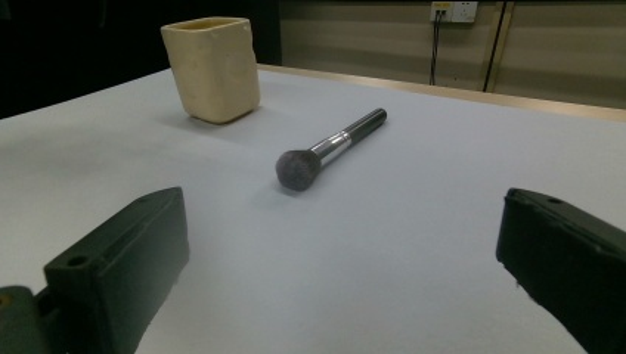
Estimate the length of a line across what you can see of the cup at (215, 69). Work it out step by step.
Physical size: about 9.7 cm
Endpoints: (174, 77), (256, 63)
Size in the image = sqrt((256 - 174)^2 + (77 - 63)^2) = 83 px
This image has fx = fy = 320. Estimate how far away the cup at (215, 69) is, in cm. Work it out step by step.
Distance = focal length * physical size / size in the image = 320 * 9.7 / 83 = 37.4 cm
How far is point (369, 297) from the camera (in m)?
0.180
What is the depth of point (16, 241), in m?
0.237
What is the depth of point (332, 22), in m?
1.558
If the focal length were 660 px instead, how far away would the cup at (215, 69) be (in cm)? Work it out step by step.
Distance = focal length * physical size / size in the image = 660 * 9.7 / 83 = 77.1 cm
